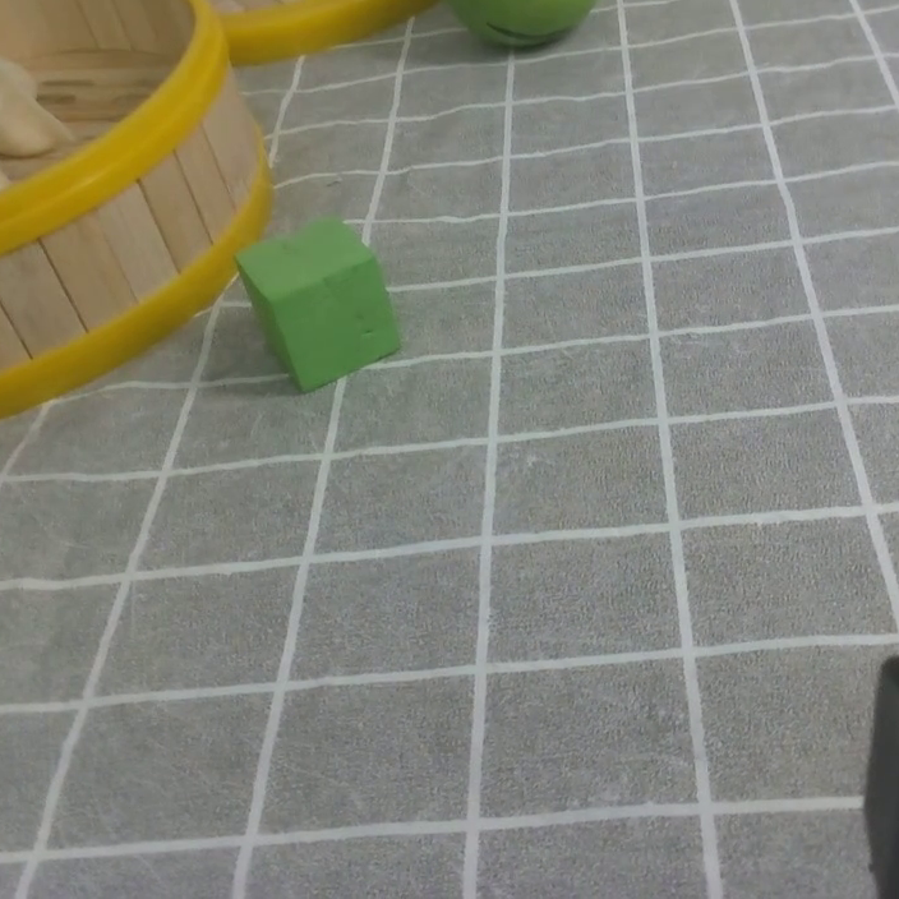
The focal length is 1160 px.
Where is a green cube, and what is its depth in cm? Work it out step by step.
Position in the image: (312, 275)
Endpoints: (295, 232), (350, 372)
Apparent size = √((350 - 295)² + (372 - 232)²) = 150 px
Real size ≈ 4.6 cm
Depth = focal length × real size / apparent size = 1160 × 4.6 / 150 = 35.6 cm
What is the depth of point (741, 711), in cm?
25.3
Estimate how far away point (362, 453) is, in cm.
33.4
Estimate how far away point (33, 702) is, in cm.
28.6
